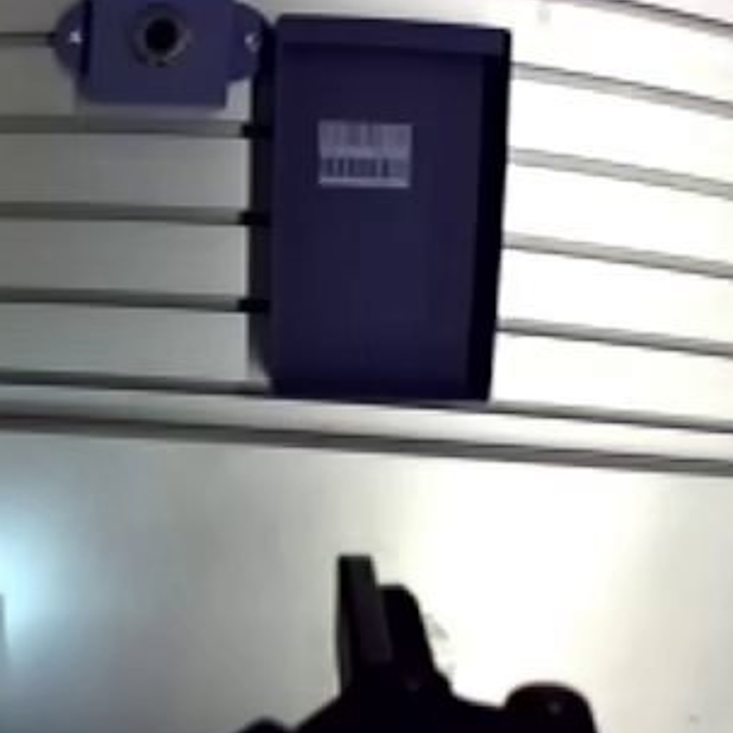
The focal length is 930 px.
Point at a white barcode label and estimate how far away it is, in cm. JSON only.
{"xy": [364, 148], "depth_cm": 48.7}
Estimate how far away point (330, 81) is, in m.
0.474
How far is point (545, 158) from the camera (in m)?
0.499
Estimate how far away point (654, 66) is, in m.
0.473
